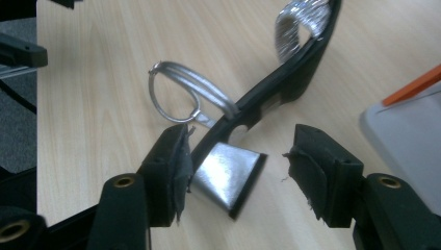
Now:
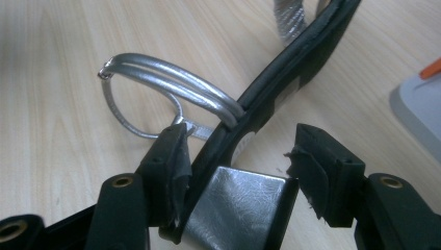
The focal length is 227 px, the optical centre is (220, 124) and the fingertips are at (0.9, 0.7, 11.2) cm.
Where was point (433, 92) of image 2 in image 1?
[392, 117]
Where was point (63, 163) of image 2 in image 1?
[110, 145]
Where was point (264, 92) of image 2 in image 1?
[254, 99]
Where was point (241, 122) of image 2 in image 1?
[236, 117]
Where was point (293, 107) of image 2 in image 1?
[286, 118]
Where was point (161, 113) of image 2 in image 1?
[184, 105]
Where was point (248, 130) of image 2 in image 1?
[240, 123]
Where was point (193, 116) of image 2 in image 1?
[207, 110]
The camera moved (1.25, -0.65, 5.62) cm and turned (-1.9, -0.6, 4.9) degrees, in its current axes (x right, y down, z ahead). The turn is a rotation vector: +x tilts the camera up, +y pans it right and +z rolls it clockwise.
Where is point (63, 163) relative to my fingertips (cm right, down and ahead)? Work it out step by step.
Same point in image 1: (110, 145)
Lens distortion: small
Without the rotation = (110, 145) rotated by (1.9, 0.6, -4.9) degrees = (115, 146)
Parallax in x = 115 − 63 = 52 px
Pixels from centre = 115 − 220 = -105 px
Depth = (focal length × move right − pixels from centre × move ahead) / parallax = (227 × 1.25 − (-105) × 5.62) / 52 = (283.75 − (-590.1)) / 52 = 873.85 / 52 = 16.8 cm
Right of the camera = (x − centre x) × depth / focal length = (63 − 220) × 16.8 / 227 = -11.6 cm
Down from the camera = (y − centre y) × depth / focal length = (163 − 124) × 16.8 / 227 = 2.9 cm
Offset = (right, down, depth) − fingertips = (-11.6, 2.9, 16.8) − (0.9, 0.7, 11.2) = (-12.5, 2.2, 5.6) cm
Between the fingers? no
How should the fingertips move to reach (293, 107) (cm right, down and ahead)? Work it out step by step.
Same point in image 1: (286, 118)
Lens distortion: small
Without the rotation = (286, 118) rotated by (1.9, 0.6, -4.9) degrees = (288, 105)
Parallax in x = 288 − 293 = -5 px, too small to triangulate
Estimated depth ≈ 17.8 cm
Right of the camera = (x − centre x) × depth / focal length = (293 − 220) × 17.8 / 227 = 5.7 cm
Down from the camera = (y − centre y) × depth / focal length = (107 − 124) × 17.8 / 227 = -1.3 cm
Offset = (right, down, depth) − fingertips = (5.7, -1.3, 17.8) − (0.9, 0.7, 11.2) = (4.8, -2.0, 6.6) cm
Between the fingers? no
